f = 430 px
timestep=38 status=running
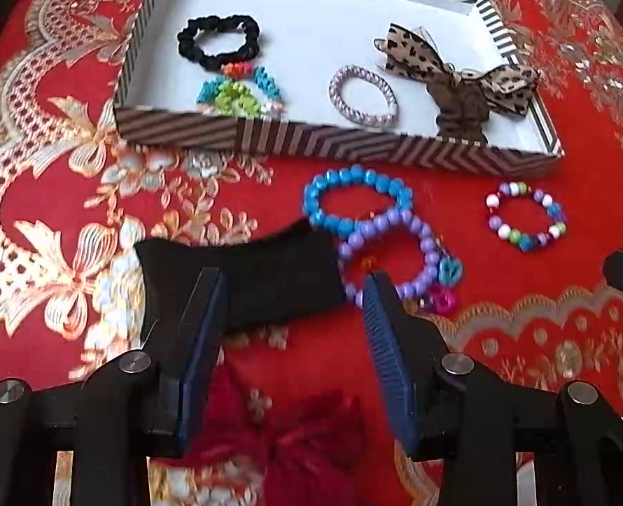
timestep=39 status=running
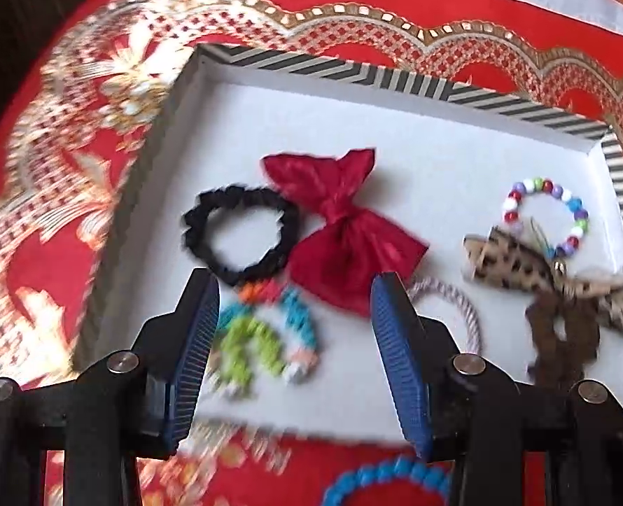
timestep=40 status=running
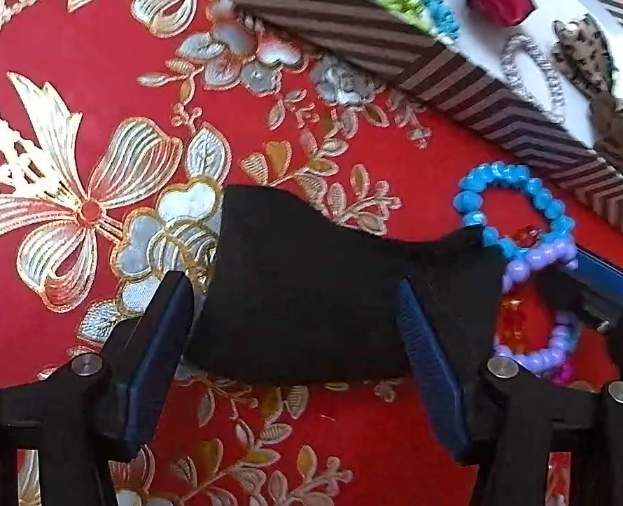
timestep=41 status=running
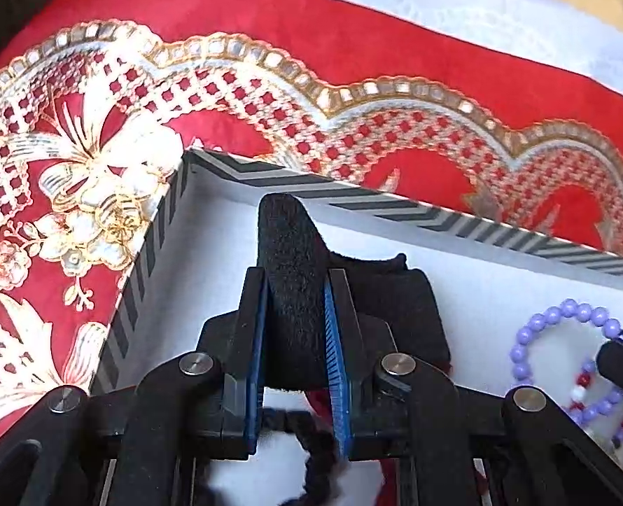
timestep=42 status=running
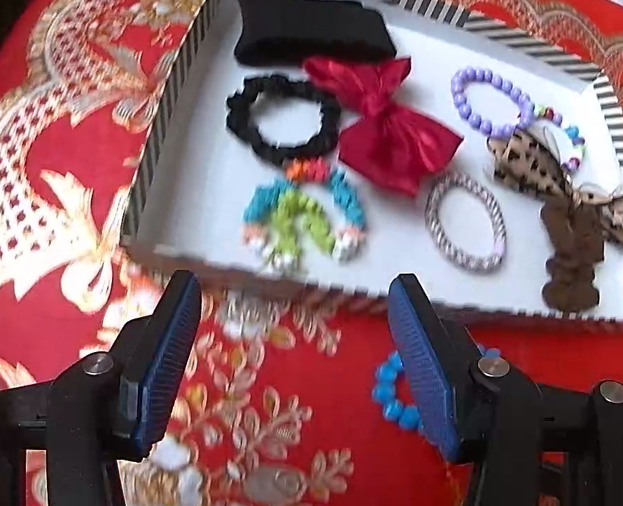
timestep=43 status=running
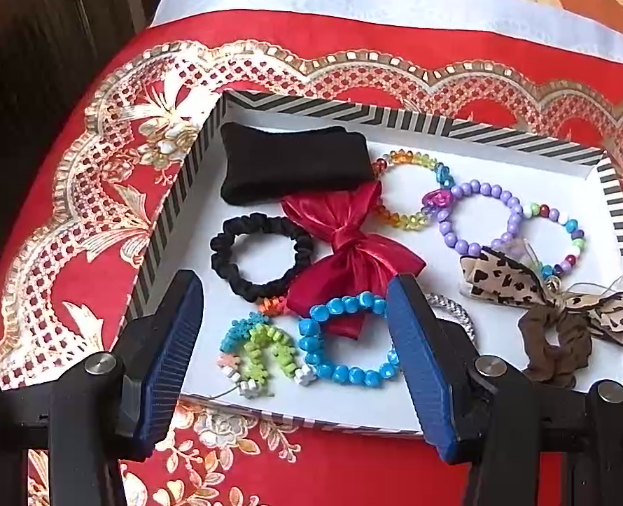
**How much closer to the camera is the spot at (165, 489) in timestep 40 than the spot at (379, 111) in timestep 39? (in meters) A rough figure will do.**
0.18 meters

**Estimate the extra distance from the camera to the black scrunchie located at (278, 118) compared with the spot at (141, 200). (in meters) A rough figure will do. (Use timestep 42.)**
~0.06 meters

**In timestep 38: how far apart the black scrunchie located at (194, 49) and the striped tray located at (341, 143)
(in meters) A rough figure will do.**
~0.13 meters

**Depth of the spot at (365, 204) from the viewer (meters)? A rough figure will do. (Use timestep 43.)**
~0.27 meters

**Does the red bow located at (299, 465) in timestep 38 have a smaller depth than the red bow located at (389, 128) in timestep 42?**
yes

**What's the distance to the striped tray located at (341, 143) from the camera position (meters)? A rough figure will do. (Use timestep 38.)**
~0.26 meters

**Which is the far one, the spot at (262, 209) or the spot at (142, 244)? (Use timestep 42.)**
the spot at (262, 209)

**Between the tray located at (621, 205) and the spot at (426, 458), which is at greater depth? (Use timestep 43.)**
the tray located at (621, 205)

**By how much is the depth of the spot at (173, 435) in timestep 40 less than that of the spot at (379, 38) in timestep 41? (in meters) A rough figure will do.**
0.09 meters

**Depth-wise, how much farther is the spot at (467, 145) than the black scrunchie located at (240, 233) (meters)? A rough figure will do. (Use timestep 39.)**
~0.05 meters

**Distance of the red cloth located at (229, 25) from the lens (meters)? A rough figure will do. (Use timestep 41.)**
~0.20 meters

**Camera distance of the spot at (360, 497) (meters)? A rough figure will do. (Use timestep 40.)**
~0.14 meters

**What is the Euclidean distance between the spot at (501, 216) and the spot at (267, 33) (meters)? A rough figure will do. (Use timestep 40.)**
~0.13 meters

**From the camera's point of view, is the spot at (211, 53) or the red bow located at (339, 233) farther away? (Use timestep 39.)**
the spot at (211, 53)

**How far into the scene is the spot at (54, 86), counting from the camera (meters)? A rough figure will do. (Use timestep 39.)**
~0.27 meters

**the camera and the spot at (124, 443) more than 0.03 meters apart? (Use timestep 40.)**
yes

